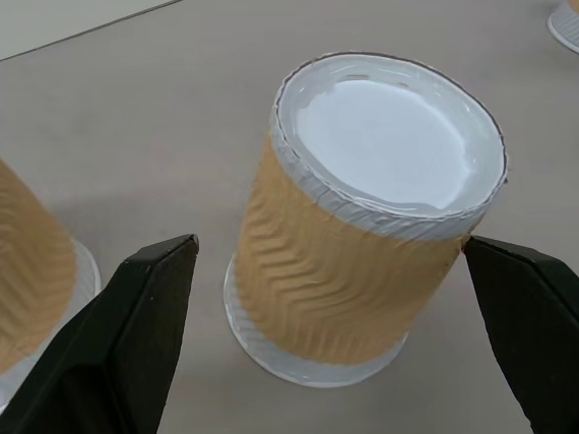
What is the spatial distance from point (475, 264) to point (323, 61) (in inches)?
2.47

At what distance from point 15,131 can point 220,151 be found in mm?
91

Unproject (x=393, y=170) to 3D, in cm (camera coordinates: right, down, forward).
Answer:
(2.3, -1.0, 8.7)

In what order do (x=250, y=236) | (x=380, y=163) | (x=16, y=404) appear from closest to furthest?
(x=16, y=404) → (x=380, y=163) → (x=250, y=236)

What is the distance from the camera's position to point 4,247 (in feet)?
0.331

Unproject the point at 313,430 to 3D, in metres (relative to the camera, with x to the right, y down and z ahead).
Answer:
(0.007, 0.066, 0.123)

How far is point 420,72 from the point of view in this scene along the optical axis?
106 millimetres

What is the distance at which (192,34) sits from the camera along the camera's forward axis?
239 mm

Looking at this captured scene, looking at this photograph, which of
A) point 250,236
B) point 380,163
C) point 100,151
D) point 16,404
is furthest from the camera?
point 100,151

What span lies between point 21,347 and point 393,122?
4.71 inches

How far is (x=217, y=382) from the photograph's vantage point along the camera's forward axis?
12.9 centimetres

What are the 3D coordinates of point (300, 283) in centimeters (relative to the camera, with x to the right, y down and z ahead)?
(0.3, 1.6, 10.0)

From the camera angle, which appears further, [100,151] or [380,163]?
[100,151]

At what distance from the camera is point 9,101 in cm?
19.1

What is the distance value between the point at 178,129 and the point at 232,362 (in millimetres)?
113

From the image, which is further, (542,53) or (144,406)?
(542,53)

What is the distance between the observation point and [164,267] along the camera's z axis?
7.9 centimetres

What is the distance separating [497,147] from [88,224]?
0.143m

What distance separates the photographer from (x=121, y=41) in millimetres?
227

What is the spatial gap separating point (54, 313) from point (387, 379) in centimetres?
10.7

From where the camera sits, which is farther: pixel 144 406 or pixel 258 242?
pixel 258 242

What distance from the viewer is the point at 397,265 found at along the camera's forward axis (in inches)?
3.53

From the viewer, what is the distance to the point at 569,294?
0.222ft
